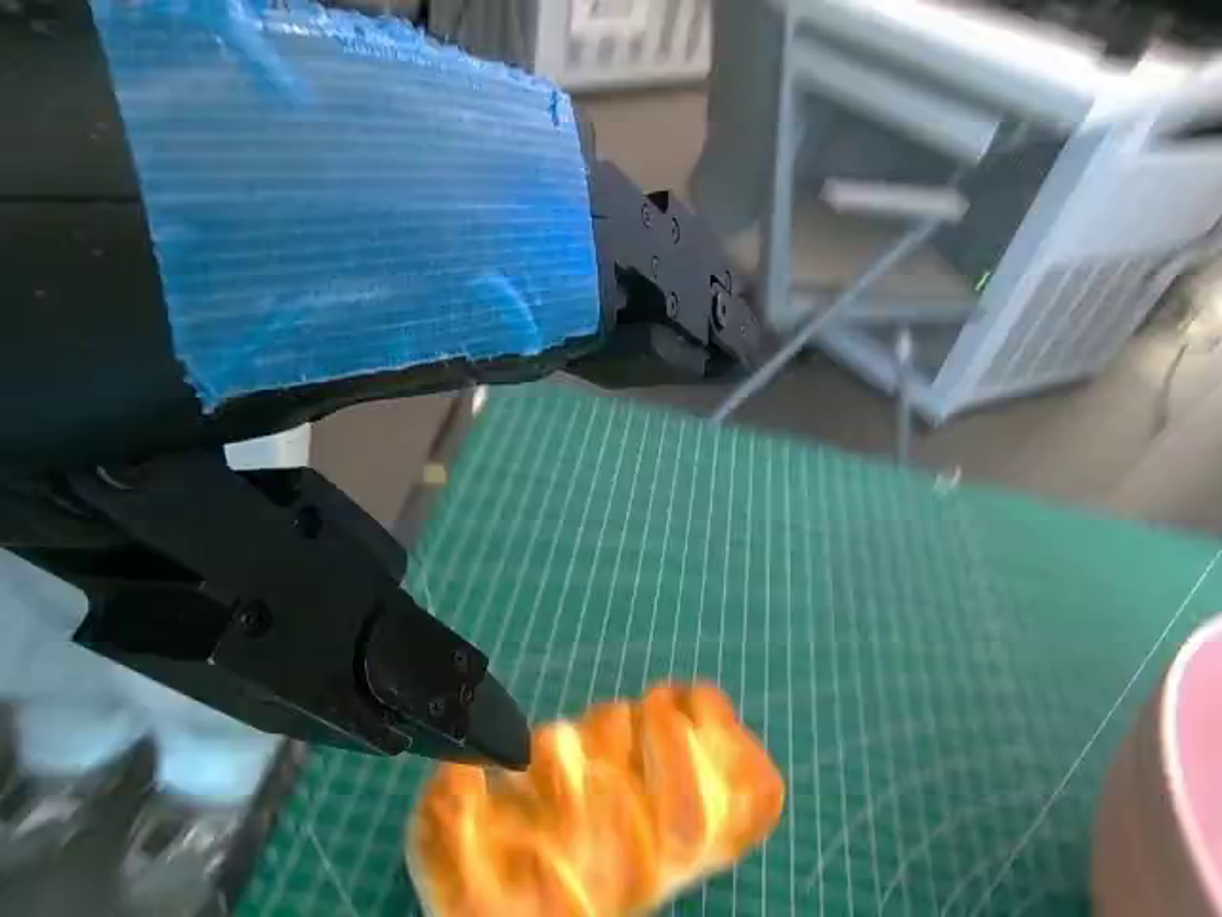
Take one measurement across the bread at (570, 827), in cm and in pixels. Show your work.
Real span: about 11.0 cm
Edges: (416, 886), (766, 753)
Apparent span = sqrt((766 - 416)^2 + (886 - 753)^2) = 374 px
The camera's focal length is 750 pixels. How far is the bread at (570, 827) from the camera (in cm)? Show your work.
Depth = focal length * real span / apparent span = 750 * 11.0 / 374 = 22.1 cm
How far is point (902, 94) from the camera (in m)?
1.16
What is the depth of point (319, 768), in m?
0.24
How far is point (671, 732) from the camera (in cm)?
22.7
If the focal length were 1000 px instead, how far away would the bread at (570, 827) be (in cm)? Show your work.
Depth = focal length * real span / apparent span = 1000 * 11.0 / 374 = 29.4 cm
